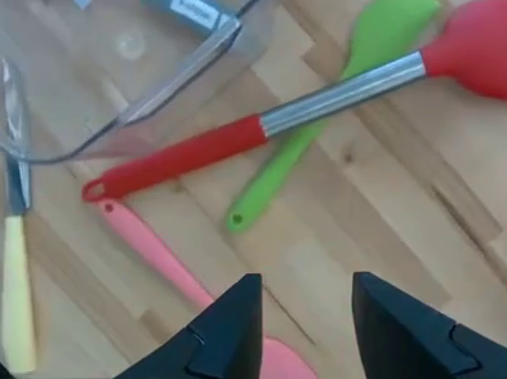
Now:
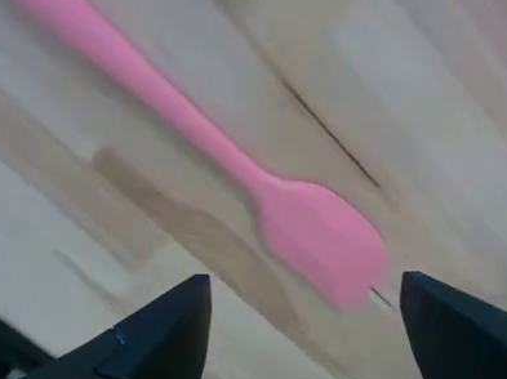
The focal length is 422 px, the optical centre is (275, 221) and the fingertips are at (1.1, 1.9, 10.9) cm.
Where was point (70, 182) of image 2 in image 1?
[123, 330]
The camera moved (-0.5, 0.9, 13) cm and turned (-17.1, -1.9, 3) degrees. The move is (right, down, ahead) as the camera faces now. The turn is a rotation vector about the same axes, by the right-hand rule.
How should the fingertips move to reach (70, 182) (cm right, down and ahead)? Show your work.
Same point in image 1: (123, 330)
Lens distortion: small
Without the rotation = (123, 330) rotated by (17.1, 1.9, -3) degrees = (146, 208)
Shift in x = 146 - 70 = 76 px
Pixels from centre = 146 - 275 = -129 px
Depth = (focal length * move right - pixels from centre * move ahead) / shift = (422 * (-0.5) - (-129) * 13) / 76 = (-211 - (-1677)) / 76 = 1466 / 76 = 19.3 cm
Right of the camera = (x - centre x) * depth / focal length = (70 - 275) * 19.3 / 422 = -9.4 cm
Down from the camera = (y - centre y) * depth / focal length = (182 - 221) * 19.3 / 422 = -1.8 cm
Offset = (right, down, depth) - fingertips = (-9.4, -1.8, 19.3) - (1.1, 1.9, 10.9) = (-10.5, -3.7, 8.4) cm
If I closed now, would that point be between the fingertips? no
